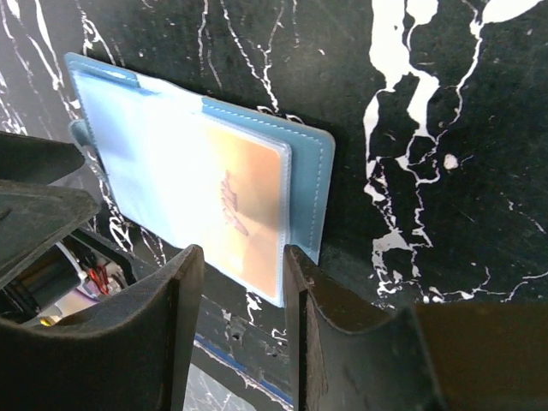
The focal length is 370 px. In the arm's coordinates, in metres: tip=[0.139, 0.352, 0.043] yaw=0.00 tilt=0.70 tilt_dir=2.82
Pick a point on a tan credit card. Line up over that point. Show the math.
Tan credit card: pixel (242, 224)
Going straight down, the gripper lands at: (271, 226)
Gap right in the image ≈ -0.016 m
Gap up in the image ≈ -0.007 m
Image right, in the arm's axes = (cos(yaw), sin(yaw)) = (cos(0.00), sin(0.00)) = (1.000, 0.000)
Image up, in the arm's axes = (-sin(yaw), cos(yaw)) = (0.000, 1.000)
Move = gap right * image right + gap up * image up = -0.016 * (1.000, 0.000) + (-0.007) * (0.000, 1.000) = (-0.016, -0.007) m
Target = tip + move = (0.139, 0.352) + (-0.016, -0.007) = (0.123, 0.345) m
Length of the move = sqrt((-0.016)^2 + (-0.007)^2) = 0.017 m
Lined up before the move (within 0.02 m)? 0.017 < 0.02, so yes
